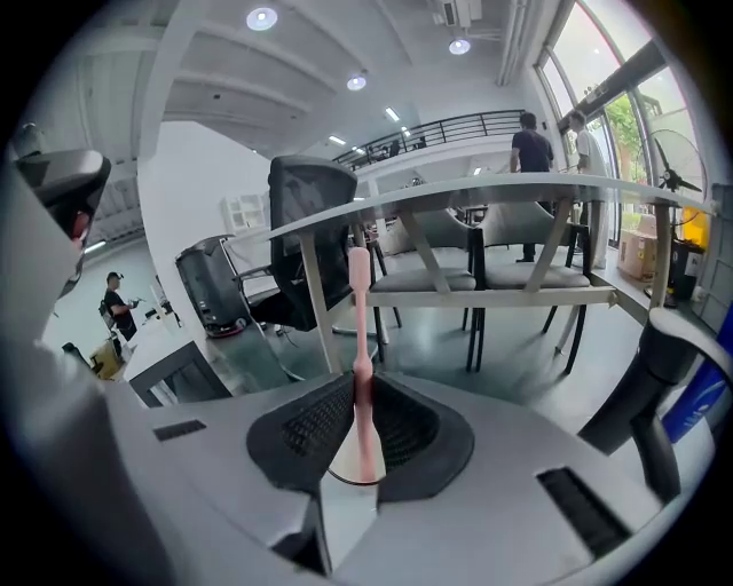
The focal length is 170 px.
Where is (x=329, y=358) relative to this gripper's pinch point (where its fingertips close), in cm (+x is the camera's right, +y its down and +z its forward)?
(-12.2, 18.5, 45.2)

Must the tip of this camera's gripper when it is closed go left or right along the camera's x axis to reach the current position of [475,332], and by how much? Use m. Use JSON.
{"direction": "right", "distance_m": 0.479}

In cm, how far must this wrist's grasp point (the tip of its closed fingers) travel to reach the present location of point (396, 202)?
23.8

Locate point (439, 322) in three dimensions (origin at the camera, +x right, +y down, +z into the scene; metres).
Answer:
(0.507, 0.231, 1.147)

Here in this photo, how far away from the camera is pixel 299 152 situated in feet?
19.268

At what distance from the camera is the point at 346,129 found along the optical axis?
5054 mm

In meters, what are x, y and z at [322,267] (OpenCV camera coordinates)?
(-0.197, -0.098, 0.746)

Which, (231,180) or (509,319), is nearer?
(509,319)

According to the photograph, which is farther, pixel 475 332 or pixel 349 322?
pixel 349 322

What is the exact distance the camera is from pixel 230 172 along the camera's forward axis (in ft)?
7.607

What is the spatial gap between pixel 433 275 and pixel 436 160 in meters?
5.425

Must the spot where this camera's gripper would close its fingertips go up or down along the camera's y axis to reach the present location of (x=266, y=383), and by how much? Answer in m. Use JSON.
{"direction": "down", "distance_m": 0.505}

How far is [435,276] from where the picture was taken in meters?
0.534

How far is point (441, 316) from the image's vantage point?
120.3cm

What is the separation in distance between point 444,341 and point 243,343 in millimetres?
1656

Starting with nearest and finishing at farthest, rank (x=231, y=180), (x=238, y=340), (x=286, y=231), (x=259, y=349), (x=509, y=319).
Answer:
(x=286, y=231), (x=509, y=319), (x=259, y=349), (x=238, y=340), (x=231, y=180)

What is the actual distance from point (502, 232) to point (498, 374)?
671mm

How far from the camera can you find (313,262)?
51.0cm

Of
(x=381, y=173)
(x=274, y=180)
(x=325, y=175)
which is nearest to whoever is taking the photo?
(x=274, y=180)

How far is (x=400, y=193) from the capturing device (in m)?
0.227

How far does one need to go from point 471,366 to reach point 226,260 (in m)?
2.290

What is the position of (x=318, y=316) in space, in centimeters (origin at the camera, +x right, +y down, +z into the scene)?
(-15.1, 8.6, 52.8)

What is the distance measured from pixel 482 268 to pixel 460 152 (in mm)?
5261

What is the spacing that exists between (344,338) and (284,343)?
492 millimetres

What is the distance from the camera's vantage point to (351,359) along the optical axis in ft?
3.207

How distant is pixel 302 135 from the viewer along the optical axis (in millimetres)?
5123

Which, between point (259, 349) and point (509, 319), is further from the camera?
point (259, 349)
